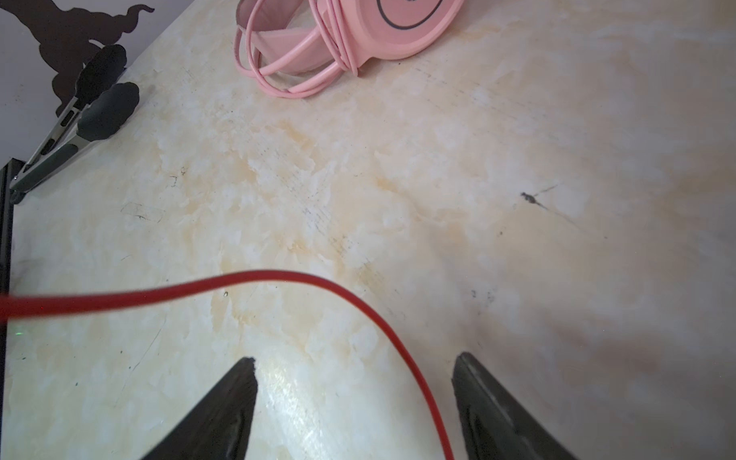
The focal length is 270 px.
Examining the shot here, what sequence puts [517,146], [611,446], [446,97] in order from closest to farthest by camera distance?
[611,446] < [517,146] < [446,97]

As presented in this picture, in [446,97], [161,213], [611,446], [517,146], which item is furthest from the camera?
[161,213]

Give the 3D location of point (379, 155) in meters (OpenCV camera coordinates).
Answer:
(0.007, -0.051, 0.194)

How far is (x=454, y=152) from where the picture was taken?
0.177 metres

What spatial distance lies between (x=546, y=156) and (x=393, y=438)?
164mm

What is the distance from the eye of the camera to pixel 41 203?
32.9 cm

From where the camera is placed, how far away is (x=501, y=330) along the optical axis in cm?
13.9

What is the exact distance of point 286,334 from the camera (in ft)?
0.565

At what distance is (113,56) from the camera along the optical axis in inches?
14.28

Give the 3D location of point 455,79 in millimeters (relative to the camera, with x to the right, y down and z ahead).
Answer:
(63, -102, 194)

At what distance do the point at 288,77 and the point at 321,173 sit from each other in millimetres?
119

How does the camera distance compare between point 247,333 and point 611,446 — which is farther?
point 247,333

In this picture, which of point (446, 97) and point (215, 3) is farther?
point (215, 3)

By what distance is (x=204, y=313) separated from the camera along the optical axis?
0.644 ft

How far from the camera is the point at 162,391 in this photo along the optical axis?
0.610ft

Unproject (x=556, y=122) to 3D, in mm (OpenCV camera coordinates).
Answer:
(111, -60, 163)

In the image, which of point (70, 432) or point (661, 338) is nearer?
point (661, 338)

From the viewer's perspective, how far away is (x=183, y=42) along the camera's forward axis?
1.151ft

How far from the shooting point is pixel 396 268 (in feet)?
0.540

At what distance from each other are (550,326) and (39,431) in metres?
0.369

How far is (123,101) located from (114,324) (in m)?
0.257

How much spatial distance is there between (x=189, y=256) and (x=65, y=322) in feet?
0.484

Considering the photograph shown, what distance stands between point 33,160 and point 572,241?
61.2cm
